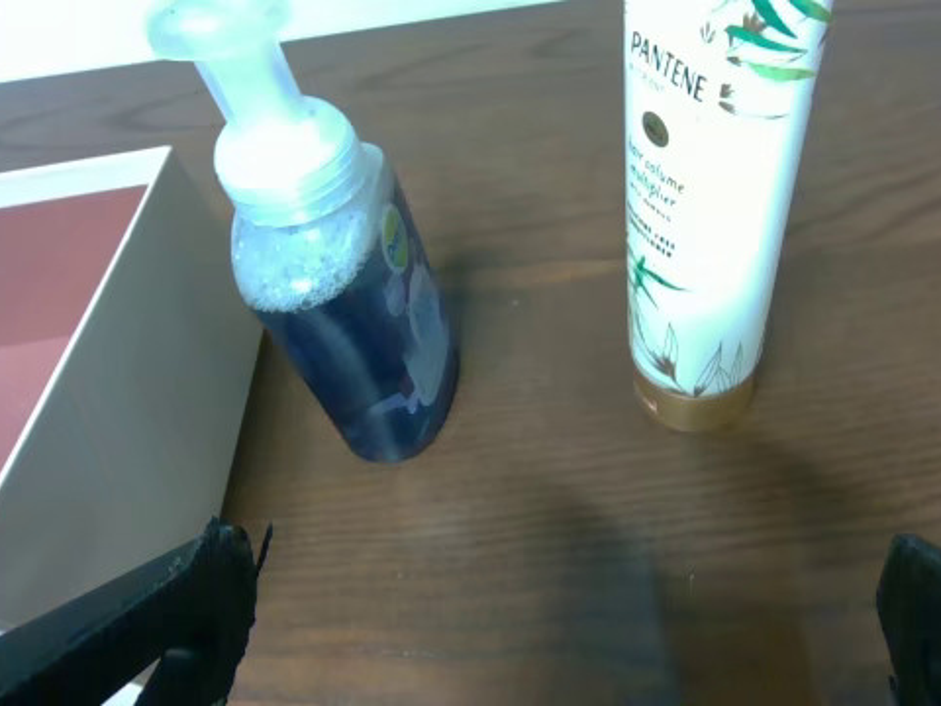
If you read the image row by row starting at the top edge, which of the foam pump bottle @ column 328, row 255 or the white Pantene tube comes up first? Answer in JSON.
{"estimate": "the white Pantene tube"}
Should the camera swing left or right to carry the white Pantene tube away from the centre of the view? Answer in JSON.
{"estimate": "left"}
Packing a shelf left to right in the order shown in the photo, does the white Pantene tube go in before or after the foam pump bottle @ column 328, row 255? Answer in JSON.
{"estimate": "after"}
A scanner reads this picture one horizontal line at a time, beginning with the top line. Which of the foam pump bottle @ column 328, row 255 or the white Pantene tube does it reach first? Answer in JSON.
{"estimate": "the white Pantene tube"}
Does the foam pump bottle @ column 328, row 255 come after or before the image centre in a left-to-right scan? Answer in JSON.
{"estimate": "before"}
